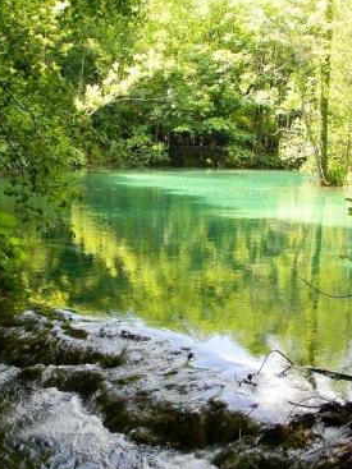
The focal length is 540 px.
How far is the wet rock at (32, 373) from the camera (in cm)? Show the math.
Edges: (18, 376), (45, 370)
Actual size ≈ 26.0 cm
Size in the image = √((45 - 18)² + (376 - 370)²) = 28 px
Depth = focal length × actual size / size in the image = 540 × 26.0 / 28 = 501.4 cm
